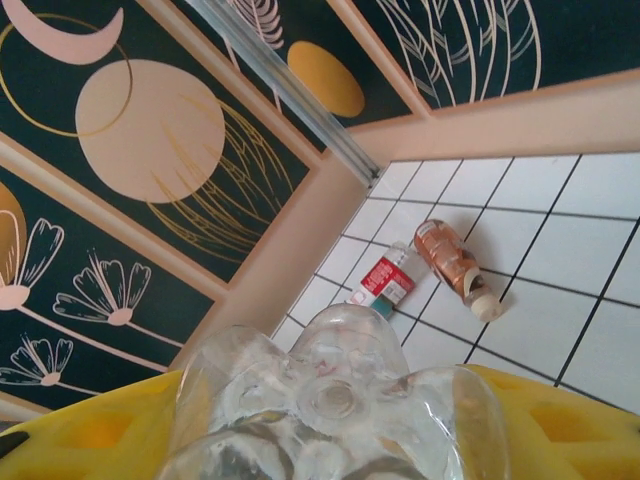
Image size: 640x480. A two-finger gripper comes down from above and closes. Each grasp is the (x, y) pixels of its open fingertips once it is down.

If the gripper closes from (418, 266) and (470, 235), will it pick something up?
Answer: Yes

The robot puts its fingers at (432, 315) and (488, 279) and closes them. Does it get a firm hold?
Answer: No

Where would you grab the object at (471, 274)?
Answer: [[426, 277], [477, 244]]

